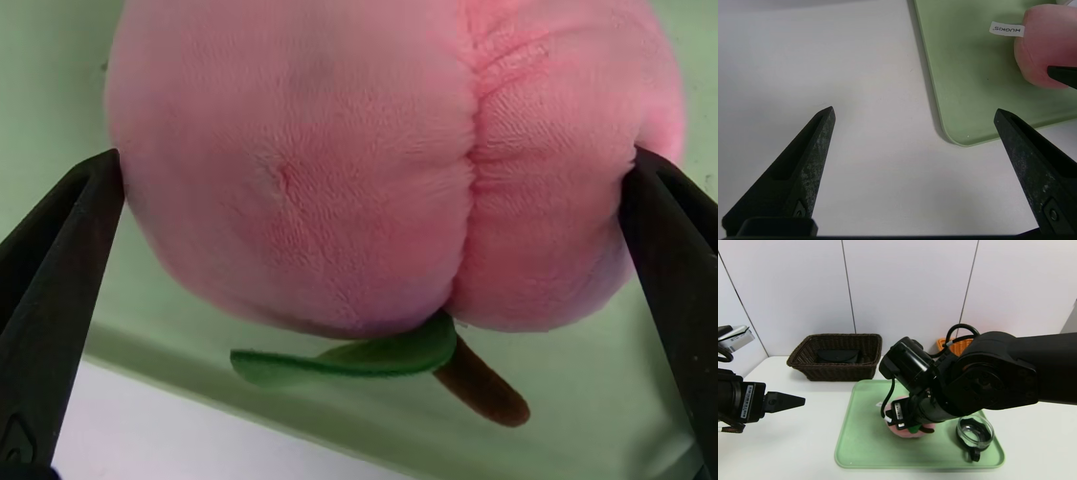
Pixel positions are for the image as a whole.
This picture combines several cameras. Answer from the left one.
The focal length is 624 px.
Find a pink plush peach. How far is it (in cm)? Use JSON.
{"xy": [379, 106], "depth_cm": 9.0}
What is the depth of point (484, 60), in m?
0.093
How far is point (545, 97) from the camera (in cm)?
9.3
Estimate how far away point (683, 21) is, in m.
0.174
